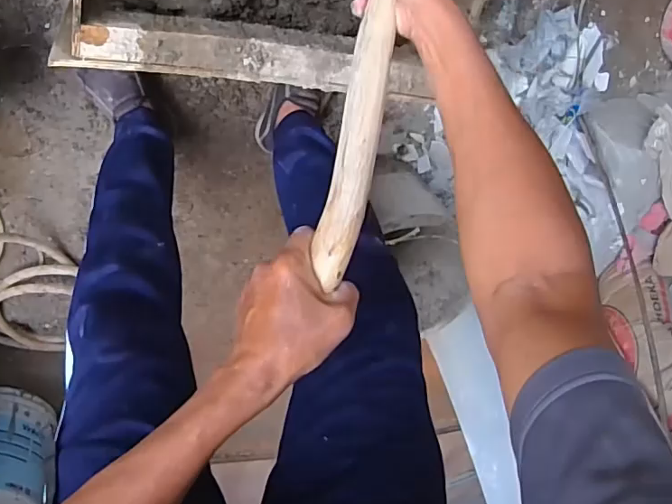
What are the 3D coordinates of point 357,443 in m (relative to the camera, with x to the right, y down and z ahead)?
(0.028, 0.187, 0.525)

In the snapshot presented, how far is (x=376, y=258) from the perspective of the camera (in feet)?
2.192

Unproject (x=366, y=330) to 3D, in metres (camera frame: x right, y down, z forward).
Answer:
(0.034, 0.084, 0.593)

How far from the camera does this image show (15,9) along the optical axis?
0.708 m

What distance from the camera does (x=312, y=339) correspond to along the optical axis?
0.407 metres

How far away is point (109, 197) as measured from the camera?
27.91 inches

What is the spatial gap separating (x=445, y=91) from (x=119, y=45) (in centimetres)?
34.5

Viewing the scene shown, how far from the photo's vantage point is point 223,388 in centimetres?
38.7

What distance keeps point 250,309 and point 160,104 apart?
596 mm

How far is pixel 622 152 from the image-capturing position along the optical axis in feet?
3.254

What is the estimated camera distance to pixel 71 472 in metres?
0.467

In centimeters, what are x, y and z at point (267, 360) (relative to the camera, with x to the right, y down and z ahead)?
(-4.8, 7.8, 39.5)

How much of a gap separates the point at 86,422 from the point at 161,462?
20.1 cm

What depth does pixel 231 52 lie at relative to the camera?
578 millimetres

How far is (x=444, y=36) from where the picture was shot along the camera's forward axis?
17.07 inches
